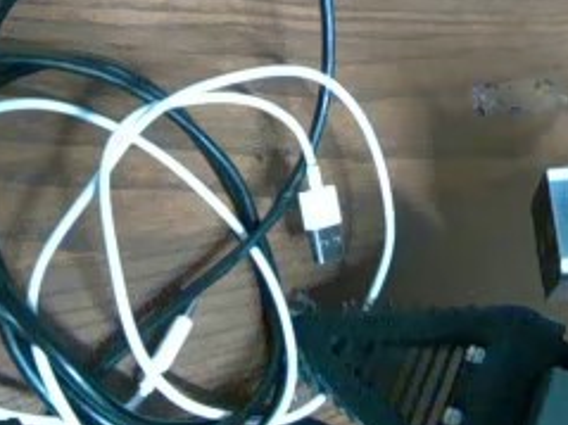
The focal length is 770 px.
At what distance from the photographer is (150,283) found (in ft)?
0.830

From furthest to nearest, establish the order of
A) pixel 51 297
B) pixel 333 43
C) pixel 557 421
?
pixel 333 43
pixel 51 297
pixel 557 421

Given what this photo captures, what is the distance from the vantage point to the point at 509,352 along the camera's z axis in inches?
9.15

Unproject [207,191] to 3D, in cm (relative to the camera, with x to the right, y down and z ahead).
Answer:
(-2.6, -0.8, 26.8)

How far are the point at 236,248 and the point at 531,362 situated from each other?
4.05 inches

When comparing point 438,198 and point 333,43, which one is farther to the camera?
point 438,198

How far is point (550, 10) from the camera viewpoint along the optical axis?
427 mm

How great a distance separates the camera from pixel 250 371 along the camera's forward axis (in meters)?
0.267

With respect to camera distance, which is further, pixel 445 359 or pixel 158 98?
pixel 158 98

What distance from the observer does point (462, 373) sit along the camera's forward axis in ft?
0.776

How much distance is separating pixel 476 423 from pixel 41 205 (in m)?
0.146

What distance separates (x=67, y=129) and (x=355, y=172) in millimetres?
119

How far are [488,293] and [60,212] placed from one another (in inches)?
7.66

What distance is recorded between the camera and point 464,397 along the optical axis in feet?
0.765

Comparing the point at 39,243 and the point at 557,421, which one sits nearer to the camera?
the point at 557,421

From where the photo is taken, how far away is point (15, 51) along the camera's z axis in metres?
0.243

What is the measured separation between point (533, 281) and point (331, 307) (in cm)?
12.5

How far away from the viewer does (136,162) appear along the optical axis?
0.259 metres

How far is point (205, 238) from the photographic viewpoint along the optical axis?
268mm

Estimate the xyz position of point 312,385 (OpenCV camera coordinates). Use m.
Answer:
(0.010, 0.060, 0.271)

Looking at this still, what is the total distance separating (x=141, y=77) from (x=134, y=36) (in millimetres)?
19

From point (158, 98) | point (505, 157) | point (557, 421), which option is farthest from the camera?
point (505, 157)

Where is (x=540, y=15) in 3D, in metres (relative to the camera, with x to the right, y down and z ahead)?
(0.143, -0.110, 0.419)
